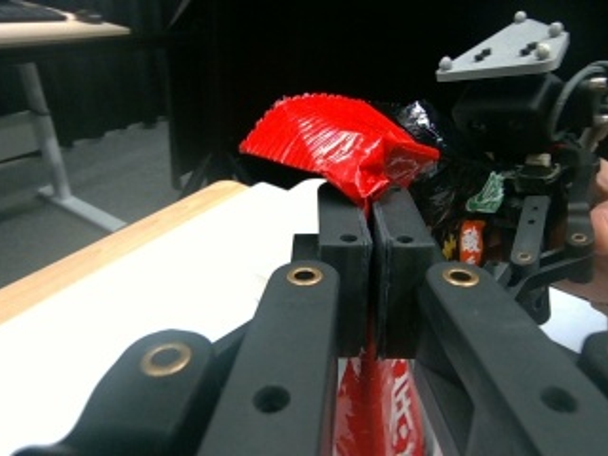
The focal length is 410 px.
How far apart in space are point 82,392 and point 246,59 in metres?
1.248

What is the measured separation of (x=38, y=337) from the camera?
0.388 meters

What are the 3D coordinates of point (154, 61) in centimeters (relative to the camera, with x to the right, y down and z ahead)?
(-86.9, -97.6, 248.3)

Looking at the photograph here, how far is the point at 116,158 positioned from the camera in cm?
220.5

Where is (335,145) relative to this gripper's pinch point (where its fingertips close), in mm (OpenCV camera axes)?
(-4, -17, 1)

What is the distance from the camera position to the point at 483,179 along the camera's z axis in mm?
198

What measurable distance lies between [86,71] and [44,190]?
75.9 cm

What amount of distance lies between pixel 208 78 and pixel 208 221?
936 mm

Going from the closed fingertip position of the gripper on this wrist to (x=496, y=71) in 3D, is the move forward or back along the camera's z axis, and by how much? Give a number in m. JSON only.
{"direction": "forward", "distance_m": 0.083}

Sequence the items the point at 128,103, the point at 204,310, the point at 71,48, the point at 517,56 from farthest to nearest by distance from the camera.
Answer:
1. the point at 128,103
2. the point at 71,48
3. the point at 204,310
4. the point at 517,56

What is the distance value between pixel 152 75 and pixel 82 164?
73.4 cm

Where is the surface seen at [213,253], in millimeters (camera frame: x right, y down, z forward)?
(-108, 31, 509)

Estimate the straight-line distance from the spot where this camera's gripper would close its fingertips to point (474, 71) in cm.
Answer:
13.7

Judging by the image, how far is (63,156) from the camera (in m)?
2.183

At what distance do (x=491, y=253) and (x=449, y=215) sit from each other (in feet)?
0.097

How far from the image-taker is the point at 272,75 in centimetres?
134.6

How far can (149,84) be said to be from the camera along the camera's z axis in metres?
2.511

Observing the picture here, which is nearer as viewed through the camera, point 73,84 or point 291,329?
point 291,329

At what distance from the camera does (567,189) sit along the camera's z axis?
0.182m

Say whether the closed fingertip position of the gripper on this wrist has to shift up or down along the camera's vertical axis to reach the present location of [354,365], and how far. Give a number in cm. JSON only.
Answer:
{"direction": "down", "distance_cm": 3.7}

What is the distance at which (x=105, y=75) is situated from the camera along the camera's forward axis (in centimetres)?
228.7

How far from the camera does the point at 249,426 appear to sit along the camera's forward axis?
47 millimetres

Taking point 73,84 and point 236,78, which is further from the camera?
point 73,84

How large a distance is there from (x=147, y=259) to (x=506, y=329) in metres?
0.481

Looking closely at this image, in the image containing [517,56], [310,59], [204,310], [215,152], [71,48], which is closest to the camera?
[517,56]

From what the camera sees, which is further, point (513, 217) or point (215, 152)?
point (215, 152)

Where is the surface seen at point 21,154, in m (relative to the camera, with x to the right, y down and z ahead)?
(-1.063, -0.277, 1.634)
